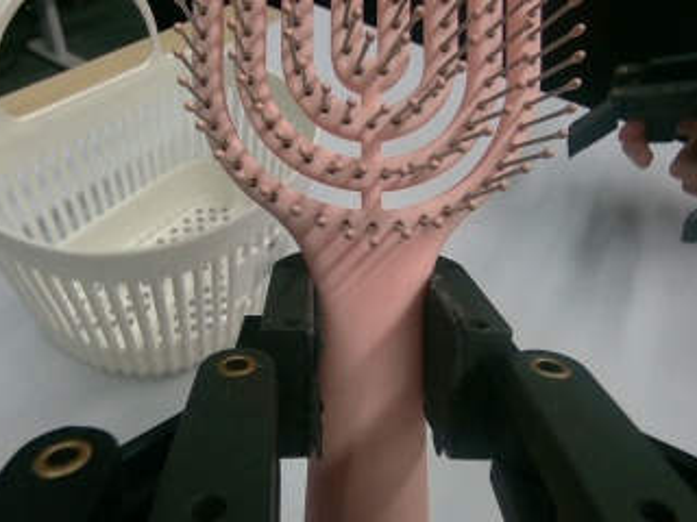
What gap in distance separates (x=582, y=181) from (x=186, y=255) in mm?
375

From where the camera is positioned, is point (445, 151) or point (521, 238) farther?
point (521, 238)

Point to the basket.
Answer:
(109, 251)

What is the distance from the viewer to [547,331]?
306 millimetres

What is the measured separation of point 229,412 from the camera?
0.060m

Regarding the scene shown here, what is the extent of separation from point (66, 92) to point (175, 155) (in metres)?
0.210

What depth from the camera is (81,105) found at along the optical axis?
21.1 centimetres

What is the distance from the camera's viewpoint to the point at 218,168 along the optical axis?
309mm

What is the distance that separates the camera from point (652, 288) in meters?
0.350

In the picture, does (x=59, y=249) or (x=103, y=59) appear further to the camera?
(x=103, y=59)

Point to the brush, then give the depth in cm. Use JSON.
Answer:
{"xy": [373, 164], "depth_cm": 7.6}

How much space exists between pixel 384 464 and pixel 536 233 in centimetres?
32.2

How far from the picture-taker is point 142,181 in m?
0.273

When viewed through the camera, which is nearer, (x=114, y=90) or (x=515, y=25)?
(x=515, y=25)

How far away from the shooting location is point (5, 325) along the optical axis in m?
0.238

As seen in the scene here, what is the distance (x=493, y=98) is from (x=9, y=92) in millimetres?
1762

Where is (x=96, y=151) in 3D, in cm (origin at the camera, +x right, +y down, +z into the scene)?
(-12.9, -5.6, 23.3)

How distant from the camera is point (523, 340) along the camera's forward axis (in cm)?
29.8

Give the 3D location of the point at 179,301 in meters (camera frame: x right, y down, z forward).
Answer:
(-0.069, 0.016, 0.189)
